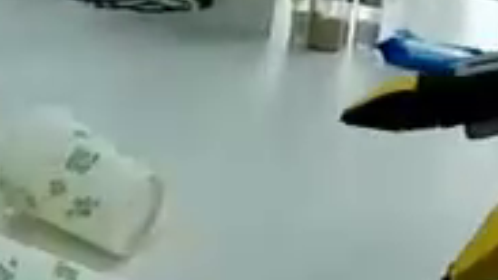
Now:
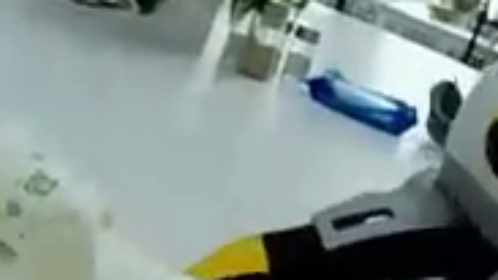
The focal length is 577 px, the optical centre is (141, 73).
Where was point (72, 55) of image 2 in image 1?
[134, 57]
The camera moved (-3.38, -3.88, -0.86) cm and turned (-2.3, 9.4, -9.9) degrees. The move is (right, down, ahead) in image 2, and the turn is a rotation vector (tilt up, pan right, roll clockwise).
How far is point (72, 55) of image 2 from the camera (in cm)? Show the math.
Match in image 1: (134, 57)
Lens distortion: small
Without the rotation = (134, 57) rotated by (2.3, -9.4, 9.9) degrees = (44, 24)
Parallax in y = 24 - 55 = -31 px
Pixels from centre = 24 - 73 = -49 px
Depth = (focal length * move down - pixels from centre * move ahead) / parallax = (577 * (-3.88) - (-49) * (-0.86)) / (-31) = (-2238.76 - 42.14) / (-31) = -2280.9 / (-31) = 73.6 cm
